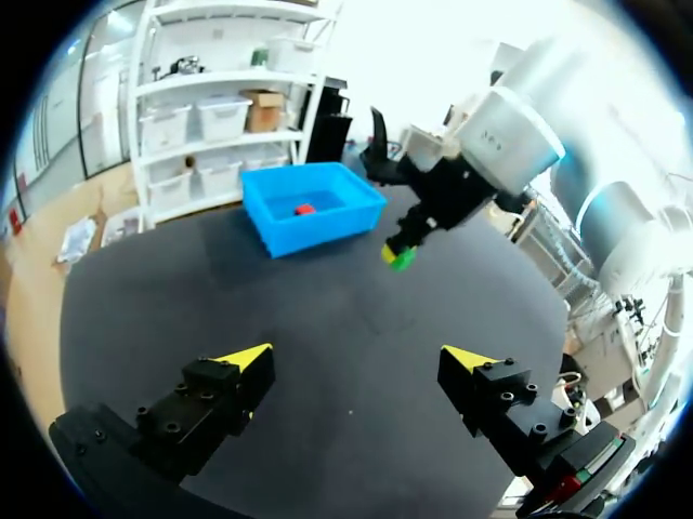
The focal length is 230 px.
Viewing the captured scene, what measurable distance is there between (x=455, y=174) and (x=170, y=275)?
0.39 meters

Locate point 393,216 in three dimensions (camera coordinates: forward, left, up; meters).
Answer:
(0.531, -0.089, 0.114)

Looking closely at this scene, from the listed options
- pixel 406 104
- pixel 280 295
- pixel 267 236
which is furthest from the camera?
pixel 406 104

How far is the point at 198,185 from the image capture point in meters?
1.15

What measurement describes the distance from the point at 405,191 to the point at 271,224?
0.49 metres

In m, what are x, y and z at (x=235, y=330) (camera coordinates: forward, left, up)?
(0.240, 0.145, -0.079)

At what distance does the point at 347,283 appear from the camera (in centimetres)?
34.6

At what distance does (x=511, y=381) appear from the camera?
0.201 feet

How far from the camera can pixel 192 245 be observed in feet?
0.98

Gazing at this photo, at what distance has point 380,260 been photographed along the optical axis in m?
0.41

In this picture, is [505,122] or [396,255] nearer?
[505,122]

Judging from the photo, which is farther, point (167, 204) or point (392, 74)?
point (392, 74)

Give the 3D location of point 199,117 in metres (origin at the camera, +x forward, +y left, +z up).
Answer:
(0.842, 0.866, 0.817)

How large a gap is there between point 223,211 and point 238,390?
0.40 metres

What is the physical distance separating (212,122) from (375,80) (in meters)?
1.61

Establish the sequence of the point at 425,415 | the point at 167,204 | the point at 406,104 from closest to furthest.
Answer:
the point at 425,415 → the point at 167,204 → the point at 406,104

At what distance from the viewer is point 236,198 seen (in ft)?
4.39

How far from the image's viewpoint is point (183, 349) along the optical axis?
7.67 inches

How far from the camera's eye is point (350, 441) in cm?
19.2

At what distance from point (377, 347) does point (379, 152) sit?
1453 mm

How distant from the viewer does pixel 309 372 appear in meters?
0.23

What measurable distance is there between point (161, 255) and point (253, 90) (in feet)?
4.92

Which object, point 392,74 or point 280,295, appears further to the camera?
point 392,74
